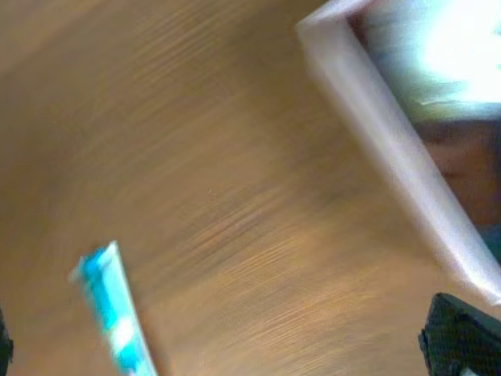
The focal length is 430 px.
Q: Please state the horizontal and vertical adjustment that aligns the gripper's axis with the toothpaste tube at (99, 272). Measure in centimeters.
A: 10.6 cm to the left, then 18.0 cm down.
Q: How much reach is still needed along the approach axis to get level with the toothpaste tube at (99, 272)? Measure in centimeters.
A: About 23.1 cm.
